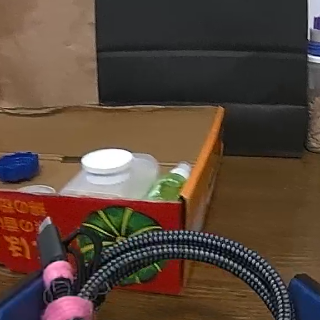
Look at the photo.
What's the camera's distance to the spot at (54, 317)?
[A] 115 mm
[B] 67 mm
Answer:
A
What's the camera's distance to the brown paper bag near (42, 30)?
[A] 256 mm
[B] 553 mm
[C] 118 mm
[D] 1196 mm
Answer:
B
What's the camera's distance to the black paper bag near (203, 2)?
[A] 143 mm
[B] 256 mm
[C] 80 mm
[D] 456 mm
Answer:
D
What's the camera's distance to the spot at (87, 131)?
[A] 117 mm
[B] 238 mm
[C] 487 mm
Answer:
C
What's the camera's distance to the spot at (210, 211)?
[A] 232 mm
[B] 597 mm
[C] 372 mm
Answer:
C
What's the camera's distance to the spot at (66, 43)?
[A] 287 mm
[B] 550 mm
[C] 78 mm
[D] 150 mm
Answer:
B
